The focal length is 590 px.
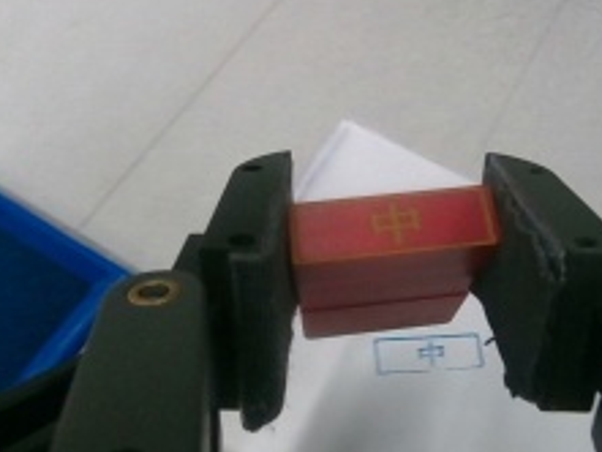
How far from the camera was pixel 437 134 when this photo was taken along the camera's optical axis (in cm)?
19.6

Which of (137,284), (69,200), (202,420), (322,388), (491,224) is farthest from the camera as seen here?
(69,200)

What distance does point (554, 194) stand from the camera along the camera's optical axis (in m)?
0.092

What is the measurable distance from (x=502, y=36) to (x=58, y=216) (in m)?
0.165

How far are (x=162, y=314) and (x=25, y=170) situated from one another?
0.137 metres

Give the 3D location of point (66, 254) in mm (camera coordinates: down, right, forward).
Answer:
(8, -61, 159)

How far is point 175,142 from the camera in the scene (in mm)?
194

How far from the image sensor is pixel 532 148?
0.194 metres

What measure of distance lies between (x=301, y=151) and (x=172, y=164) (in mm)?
40

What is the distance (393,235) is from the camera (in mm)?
99

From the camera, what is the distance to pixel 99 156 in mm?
192

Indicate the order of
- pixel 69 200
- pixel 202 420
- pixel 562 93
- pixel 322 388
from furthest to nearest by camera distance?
pixel 562 93
pixel 69 200
pixel 322 388
pixel 202 420

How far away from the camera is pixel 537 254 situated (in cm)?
8.3

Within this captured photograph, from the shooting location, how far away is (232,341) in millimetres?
84

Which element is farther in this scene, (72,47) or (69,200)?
(72,47)

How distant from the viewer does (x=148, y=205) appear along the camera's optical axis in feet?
0.602

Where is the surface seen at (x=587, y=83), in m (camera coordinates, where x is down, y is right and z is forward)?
(-0.051, 0.103, 0.207)

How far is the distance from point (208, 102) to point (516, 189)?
5.14 inches

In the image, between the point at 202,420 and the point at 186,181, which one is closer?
the point at 202,420

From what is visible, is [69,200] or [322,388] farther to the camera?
[69,200]

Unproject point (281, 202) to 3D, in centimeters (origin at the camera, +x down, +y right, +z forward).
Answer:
(-0.4, -0.3, 9.8)

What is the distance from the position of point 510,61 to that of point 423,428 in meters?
0.135

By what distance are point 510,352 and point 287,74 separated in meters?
0.141
